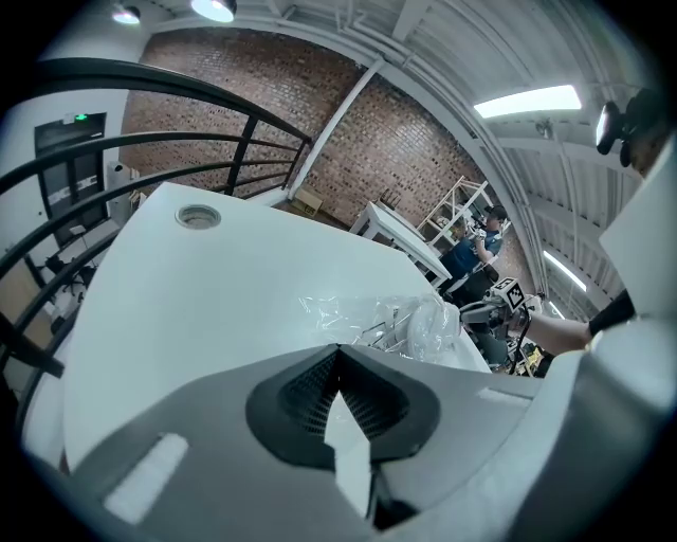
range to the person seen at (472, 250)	1.44 meters
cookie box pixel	no cookie box in this image
